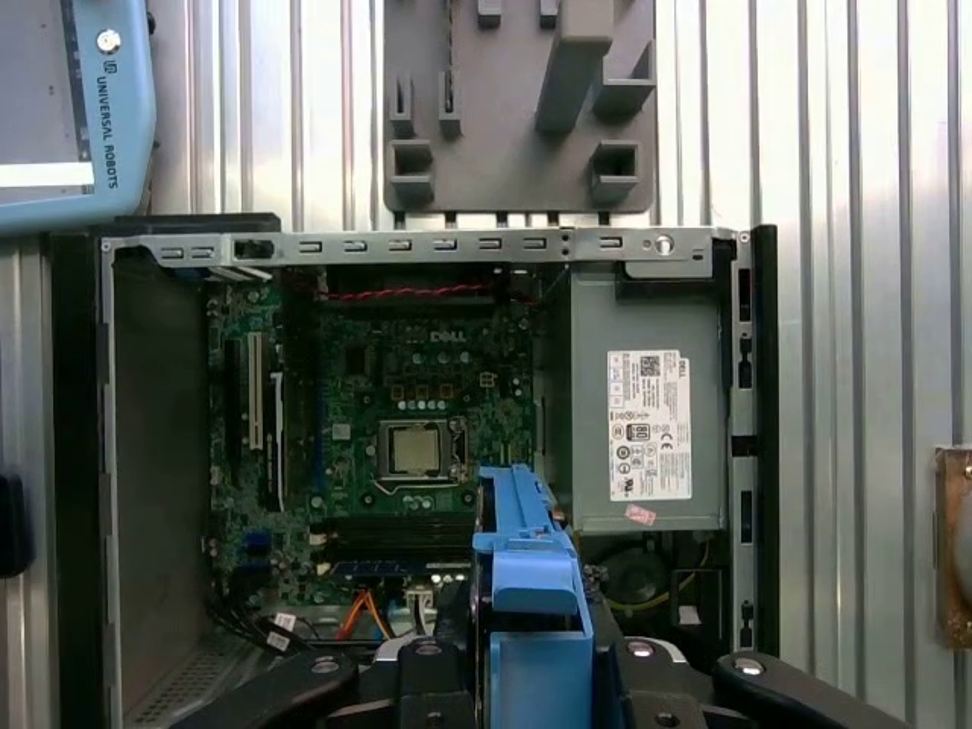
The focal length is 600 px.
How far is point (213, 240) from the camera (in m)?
0.29
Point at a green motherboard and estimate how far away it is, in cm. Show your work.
Position in the image: (359, 413)
Edges: (211, 438), (533, 434)
Apparent size = √((533 - 211)² + (438 - 434)²) = 322 px
Actual size ≈ 24.2 cm
Distance = focal length · actual size / apparent size = 600 · 24.2 / 322 = 45.1 cm
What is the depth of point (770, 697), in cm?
9.7
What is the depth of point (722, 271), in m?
0.30
